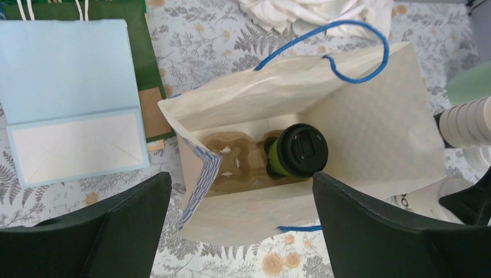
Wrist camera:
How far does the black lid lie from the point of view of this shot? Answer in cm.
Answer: 39.4
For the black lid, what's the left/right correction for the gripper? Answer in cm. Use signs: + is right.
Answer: 9.0
